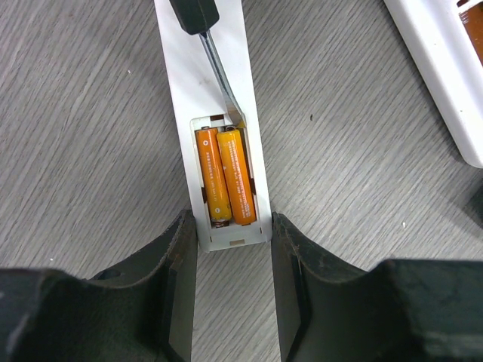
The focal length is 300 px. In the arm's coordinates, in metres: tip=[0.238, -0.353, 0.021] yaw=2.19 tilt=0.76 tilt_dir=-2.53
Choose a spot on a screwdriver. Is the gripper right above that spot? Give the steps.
Screwdriver: pixel (197, 15)
Spot straight below the gripper: (235, 218)
Offset right in the picture ~ -0.012 m
Offset up in the picture ~ 0.076 m
Picture right, in the arm's axes = (cos(yaw), sin(yaw)) = (cos(2.19), sin(2.19)) = (-0.580, 0.814)
Picture up, in the arm's axes = (-sin(yaw), cos(yaw)) = (-0.814, -0.580)
Move = offset right * picture right + offset up * picture up = -0.012 * (-0.580, 0.814) + 0.076 * (-0.814, -0.580) = (-0.055, -0.054) m
Target = tip + move = (0.238, -0.353) + (-0.055, -0.054) = (0.183, -0.407) m
Length of the move = sqrt((-0.055)**2 + (-0.054)**2) = 0.077 m
Lined up (within 0.02 m)? 0.077 >= 0.02, so no
